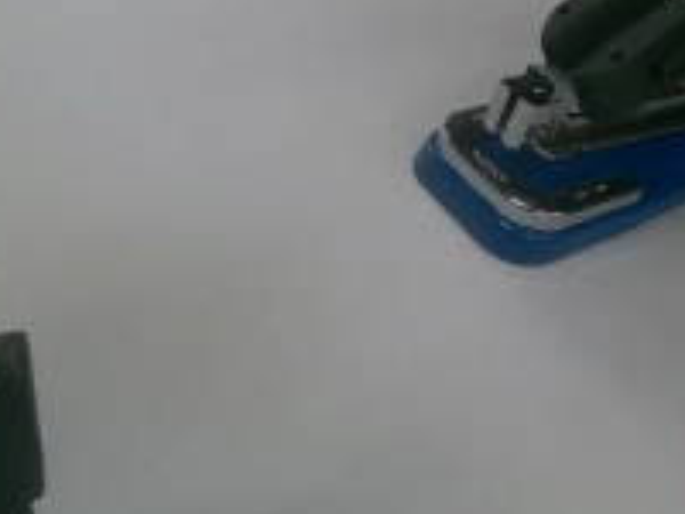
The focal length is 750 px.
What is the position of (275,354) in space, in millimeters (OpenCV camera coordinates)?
(-17, 24, 183)

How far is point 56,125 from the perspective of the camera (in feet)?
0.758

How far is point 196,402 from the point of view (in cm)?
16.8

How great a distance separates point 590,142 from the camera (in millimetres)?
228

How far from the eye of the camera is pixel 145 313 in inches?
7.23

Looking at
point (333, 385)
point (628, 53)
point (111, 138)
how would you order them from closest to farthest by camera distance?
point (333, 385) → point (628, 53) → point (111, 138)

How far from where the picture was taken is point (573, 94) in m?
0.220

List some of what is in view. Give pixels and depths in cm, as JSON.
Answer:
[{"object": "stapler", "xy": [594, 190], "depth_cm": 22.8}]

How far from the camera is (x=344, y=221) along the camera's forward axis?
22.3cm

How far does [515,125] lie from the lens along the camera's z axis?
0.215 metres

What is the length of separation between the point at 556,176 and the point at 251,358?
0.109 m

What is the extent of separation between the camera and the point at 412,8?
33.0 centimetres

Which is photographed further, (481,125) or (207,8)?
(207,8)

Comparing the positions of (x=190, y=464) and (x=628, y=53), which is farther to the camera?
(x=628, y=53)

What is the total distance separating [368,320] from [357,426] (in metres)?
0.034

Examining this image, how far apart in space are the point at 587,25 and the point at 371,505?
0.150m

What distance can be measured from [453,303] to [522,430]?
1.62 inches

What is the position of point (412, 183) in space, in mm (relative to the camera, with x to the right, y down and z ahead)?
(22, -23, 242)
